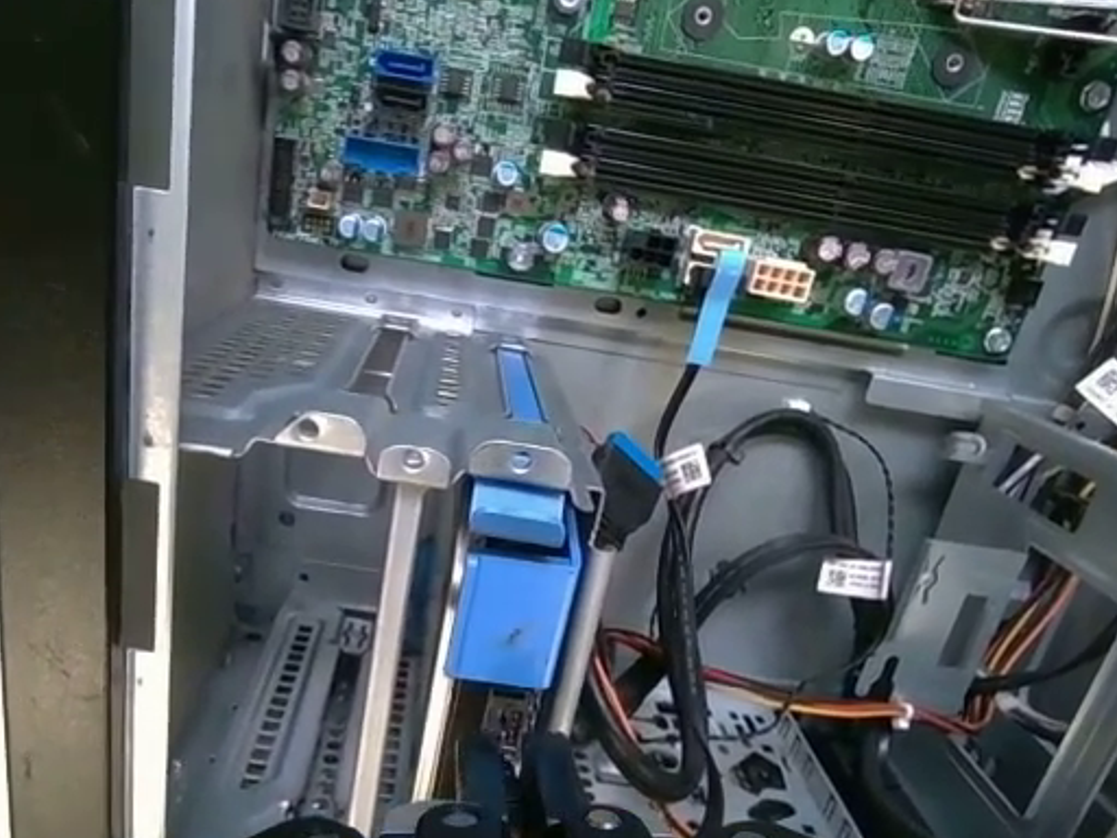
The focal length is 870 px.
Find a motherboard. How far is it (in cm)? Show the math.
Location: (592, 140)
Opposite edges: (275, 89), (1072, 188)
Size in the image = √((1072 - 275)² + (188 - 89)²) = 803 px
True size ≈ 23.9 cm
Depth = focal length · true size / size in the image = 870 · 23.9 / 803 = 25.9 cm
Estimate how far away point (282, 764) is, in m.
0.248
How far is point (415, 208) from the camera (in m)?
0.269
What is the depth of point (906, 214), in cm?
26.2
